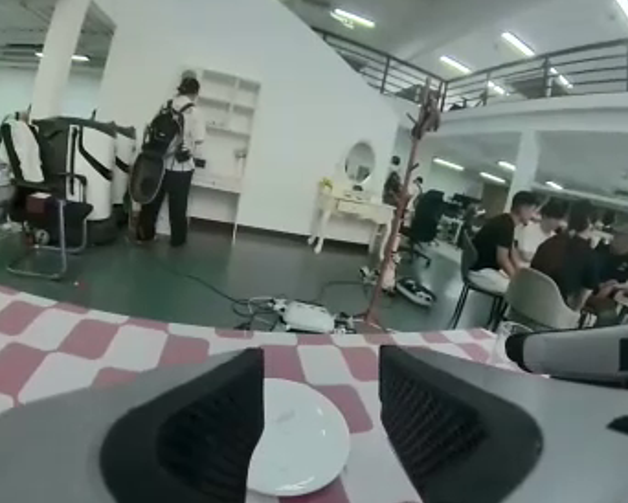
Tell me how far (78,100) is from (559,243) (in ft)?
21.804

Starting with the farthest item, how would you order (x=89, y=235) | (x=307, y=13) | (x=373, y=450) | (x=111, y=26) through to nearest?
(x=307, y=13) > (x=111, y=26) > (x=89, y=235) > (x=373, y=450)

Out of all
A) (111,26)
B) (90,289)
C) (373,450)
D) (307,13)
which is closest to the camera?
(373,450)

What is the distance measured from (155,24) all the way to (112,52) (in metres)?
0.626

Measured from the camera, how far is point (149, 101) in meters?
2.741

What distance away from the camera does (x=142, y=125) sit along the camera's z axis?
2.811 m

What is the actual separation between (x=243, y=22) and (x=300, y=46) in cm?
79.3

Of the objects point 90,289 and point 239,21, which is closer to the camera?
point 90,289

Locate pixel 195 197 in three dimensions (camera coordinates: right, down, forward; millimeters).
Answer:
(-1529, -673, 3365)

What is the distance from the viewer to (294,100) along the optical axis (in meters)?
3.219

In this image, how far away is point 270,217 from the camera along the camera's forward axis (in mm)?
3640

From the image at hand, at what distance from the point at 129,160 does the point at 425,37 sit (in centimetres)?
816.4

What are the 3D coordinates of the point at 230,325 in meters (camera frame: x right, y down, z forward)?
(-0.514, 0.466, 1.678)

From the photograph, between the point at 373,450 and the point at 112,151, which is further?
the point at 112,151

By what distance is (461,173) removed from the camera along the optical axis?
22.218 feet

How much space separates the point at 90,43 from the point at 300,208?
4607 millimetres

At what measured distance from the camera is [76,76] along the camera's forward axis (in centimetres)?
349.6

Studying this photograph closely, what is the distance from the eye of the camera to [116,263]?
6.517 feet

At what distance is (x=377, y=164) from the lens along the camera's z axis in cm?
389.4

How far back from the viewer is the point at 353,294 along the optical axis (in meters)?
2.547

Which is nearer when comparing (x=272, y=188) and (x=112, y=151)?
(x=112, y=151)

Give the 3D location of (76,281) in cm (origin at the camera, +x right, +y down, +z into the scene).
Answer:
(-162.6, 25.2, 158.5)

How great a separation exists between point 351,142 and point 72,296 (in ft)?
11.593
